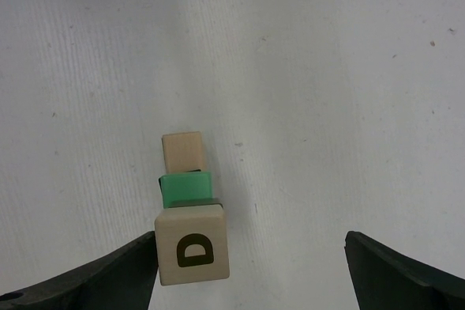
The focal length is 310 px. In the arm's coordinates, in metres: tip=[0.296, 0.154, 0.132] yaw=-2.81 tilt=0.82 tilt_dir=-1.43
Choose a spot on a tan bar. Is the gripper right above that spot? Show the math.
Tan bar: pixel (182, 150)
Where the gripper would land: (226, 201)
Offset right in the image ~ -0.038 m
Offset up in the image ~ 0.044 m
Image right, in the arm's axes = (cos(yaw), sin(yaw)) = (cos(-2.81), sin(-2.81)) = (-0.946, -0.326)
Image up, in the arm's axes = (-sin(yaw), cos(yaw)) = (0.326, -0.946)
Move = offset right * image right + offset up * image up = -0.038 * (-0.946, -0.326) + 0.044 * (0.326, -0.946) = (0.050, -0.029) m
Goal = tip + move = (0.296, 0.154) + (0.050, -0.029) = (0.346, 0.125) m
Distance to move = sqrt(0.050**2 + (-0.029)**2) = 0.058 m
Lined up (within 0.02 m)? 0.058 >= 0.02, so no
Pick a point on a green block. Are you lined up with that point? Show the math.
Green block: pixel (187, 188)
Where the gripper would land: (226, 201)
Offset right in the image ~ -0.033 m
Offset up in the image ~ 0.018 m
Image right, in the arm's axes = (cos(yaw), sin(yaw)) = (cos(-2.81), sin(-2.81)) = (-0.946, -0.326)
Image up, in the arm's axes = (-sin(yaw), cos(yaw)) = (0.326, -0.946)
Move = offset right * image right + offset up * image up = -0.033 * (-0.946, -0.326) + 0.018 * (0.326, -0.946) = (0.037, -0.006) m
Goal = tip + move = (0.296, 0.154) + (0.037, -0.006) = (0.333, 0.148) m
Distance to move = sqrt(0.037**2 + (-0.006)**2) = 0.037 m
Lined up (within 0.02 m)? 0.037 >= 0.02, so no
